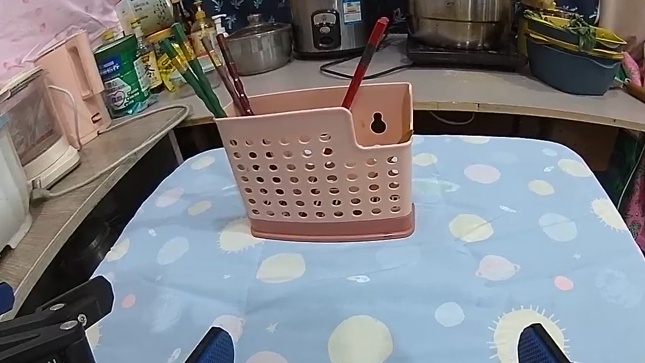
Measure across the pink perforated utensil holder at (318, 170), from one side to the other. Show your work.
Actual size ≈ 16.0 cm
Edges: (312, 88), (321, 241)
Size in the image = √((321 - 312)² + (241 - 88)²) = 153 px
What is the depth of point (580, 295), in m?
0.287
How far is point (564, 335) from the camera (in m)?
0.258
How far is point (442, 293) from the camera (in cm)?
30.7
